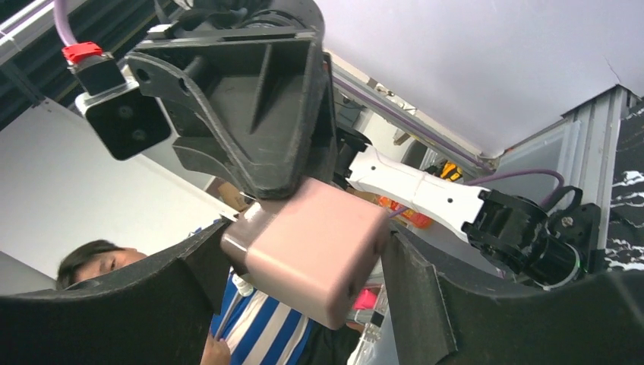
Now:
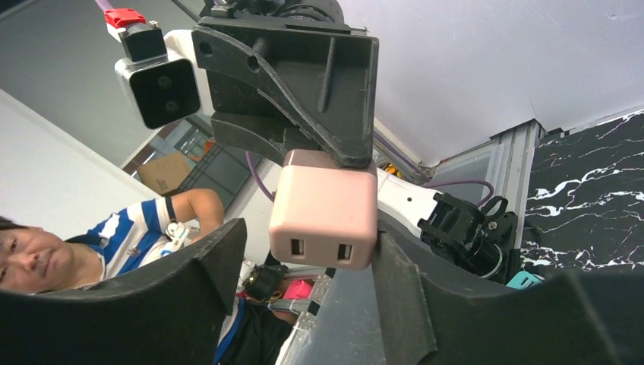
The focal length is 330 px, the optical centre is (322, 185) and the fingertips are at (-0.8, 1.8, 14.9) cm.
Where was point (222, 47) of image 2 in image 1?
[155, 72]
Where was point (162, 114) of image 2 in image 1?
[130, 143]
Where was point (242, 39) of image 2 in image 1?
[177, 61]
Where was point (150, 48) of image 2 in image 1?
[106, 79]
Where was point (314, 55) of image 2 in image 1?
[254, 66]
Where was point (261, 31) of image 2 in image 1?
[195, 49]
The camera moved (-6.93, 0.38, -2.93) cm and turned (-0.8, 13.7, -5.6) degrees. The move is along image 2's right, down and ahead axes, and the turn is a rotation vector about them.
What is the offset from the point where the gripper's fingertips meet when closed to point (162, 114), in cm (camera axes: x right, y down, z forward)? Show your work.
Match in image 1: (130, 143)
Lens distortion: small
Without the rotation = (130, 143) rotated by (0.8, -13.7, 5.6) degrees = (11, 103)
Shift in x = 11 - 162 = -151 px
Pixels from centre = 11 - 322 = -311 px
Depth = (focal length × move right - pixels from centre × move ahead) / shift = (330 × (-6.93) - (-311) × (-2.93)) / (-151) = (-2286.9 - 911.23) / (-151) = -3198.13 / (-151) = 21.2 cm
Right of the camera = (x - centre x) × depth / focal length = (162 - 322) × 21.2 / 330 = -10.3 cm
Down from the camera = (y - centre y) × depth / focal length = (114 - 185) × 21.2 / 330 = -4.6 cm
Offset = (right, down, depth) - fingertips = (-10.3, -4.6, 21.2) - (-0.8, 1.8, 14.9) = (-9.5, -6.4, 6.3) cm
Between the fingers? no
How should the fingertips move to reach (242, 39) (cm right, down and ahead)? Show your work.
Match in image 1: (177, 61)
Lens distortion: small
Without the rotation = (177, 61) rotated by (0.8, -13.7, 5.6) degrees = (84, 17)
Shift in x = 84 - 242 = -158 px
Pixels from centre = 84 - 322 = -238 px
Depth = (focal length × move right - pixels from centre × move ahead) / shift = (330 × (-6.93) - (-238) × (-2.93)) / (-158) = (-2286.9 - 697.34) / (-158) = -2984.24 / (-158) = 18.9 cm
Right of the camera = (x - centre x) × depth / focal length = (242 - 322) × 18.9 / 330 = -4.6 cm
Down from the camera = (y - centre y) × depth / focal length = (39 - 185) × 18.9 / 330 = -8.4 cm
Offset = (right, down, depth) - fingertips = (-4.6, -8.4, 18.9) - (-0.8, 1.8, 14.9) = (-3.8, -10.2, 4.0) cm
Between the fingers? no
